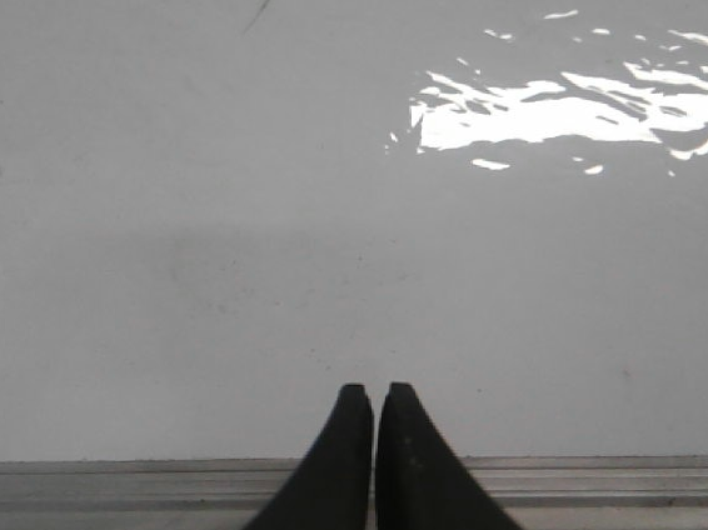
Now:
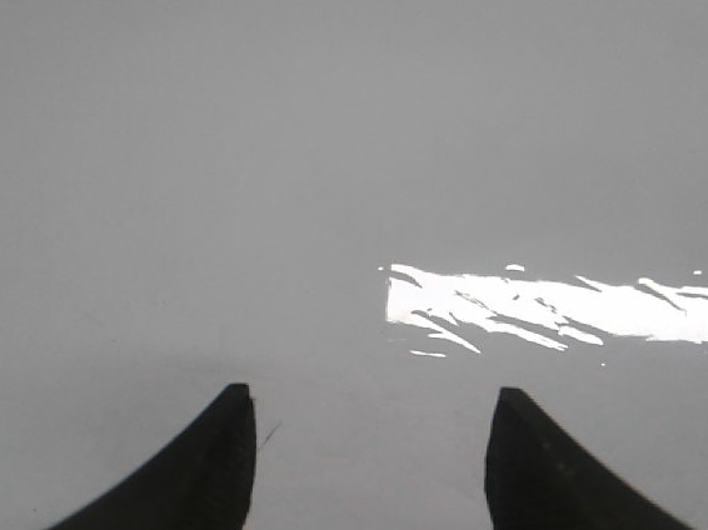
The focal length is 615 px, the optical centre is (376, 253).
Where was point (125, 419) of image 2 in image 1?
[91, 4]
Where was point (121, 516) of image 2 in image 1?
on the gripper
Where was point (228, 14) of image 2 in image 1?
out of view
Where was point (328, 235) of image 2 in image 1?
out of view
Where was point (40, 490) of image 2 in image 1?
[7, 88]
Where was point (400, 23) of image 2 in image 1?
out of view
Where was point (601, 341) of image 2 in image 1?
out of view
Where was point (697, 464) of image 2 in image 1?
out of view
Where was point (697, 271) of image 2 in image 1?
out of view
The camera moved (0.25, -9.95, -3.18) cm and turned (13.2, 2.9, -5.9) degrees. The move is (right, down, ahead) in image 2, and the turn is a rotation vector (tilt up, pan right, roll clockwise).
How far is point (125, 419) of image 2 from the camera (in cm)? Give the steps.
Match in image 1: (91, 4)
Lens distortion: small
With the camera's turn undone = (91, 4) rotated by (-13.2, -2.9, 5.9) degrees = (92, 126)
Shift in y = 126 − 419 = -293 px
Pixels from centre = 126 − 253 = -127 px
Depth = (focal length × move down − pixels from centre × move ahead) / shift = (615 × (-9.95) − (-127) × (-3.18)) / (-293) = (-6119.25 − 403.86) / (-293) = -6523.11 / (-293) = 22.3 cm
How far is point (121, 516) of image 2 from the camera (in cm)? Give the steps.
Match in image 1: it moves with the camera, so can't triangulate
Estimated depth ≈ 7.0 cm
